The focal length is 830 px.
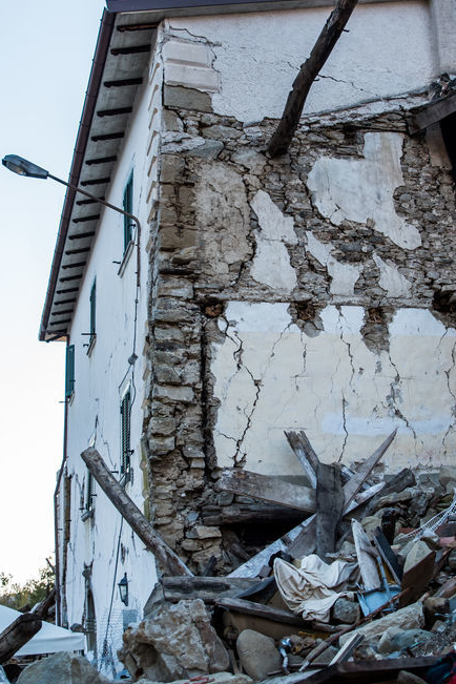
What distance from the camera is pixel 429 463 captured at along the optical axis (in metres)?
8.81

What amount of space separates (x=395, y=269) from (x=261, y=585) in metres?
4.18

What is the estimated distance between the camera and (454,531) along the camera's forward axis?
21.7 ft

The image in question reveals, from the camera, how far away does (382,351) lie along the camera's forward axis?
9.05 meters

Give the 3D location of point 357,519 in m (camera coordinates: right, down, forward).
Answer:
(1.21, 1.64, 7.72)

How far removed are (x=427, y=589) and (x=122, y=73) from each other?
7349 mm

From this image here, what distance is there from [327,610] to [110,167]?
7917mm

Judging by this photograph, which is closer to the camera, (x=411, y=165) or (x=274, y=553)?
(x=274, y=553)

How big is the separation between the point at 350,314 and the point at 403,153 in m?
2.30

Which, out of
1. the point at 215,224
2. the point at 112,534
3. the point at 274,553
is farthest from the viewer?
the point at 112,534

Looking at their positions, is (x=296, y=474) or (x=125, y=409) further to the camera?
(x=125, y=409)

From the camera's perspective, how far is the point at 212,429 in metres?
8.26

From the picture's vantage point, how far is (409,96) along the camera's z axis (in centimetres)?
1009

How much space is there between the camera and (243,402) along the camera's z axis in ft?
27.7

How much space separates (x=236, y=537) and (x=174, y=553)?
27.5 inches

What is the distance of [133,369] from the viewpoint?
9.44 metres

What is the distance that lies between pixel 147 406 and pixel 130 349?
1.67m

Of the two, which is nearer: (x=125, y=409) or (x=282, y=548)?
(x=282, y=548)

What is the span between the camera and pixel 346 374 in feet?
29.1

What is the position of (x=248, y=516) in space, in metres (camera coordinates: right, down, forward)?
(0.20, 1.64, 7.90)

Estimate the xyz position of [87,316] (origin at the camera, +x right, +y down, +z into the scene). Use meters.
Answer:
(-2.40, -0.44, 14.39)

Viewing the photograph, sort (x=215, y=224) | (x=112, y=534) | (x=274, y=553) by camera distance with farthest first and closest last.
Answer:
(x=112, y=534)
(x=215, y=224)
(x=274, y=553)

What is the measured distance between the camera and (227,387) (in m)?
8.43
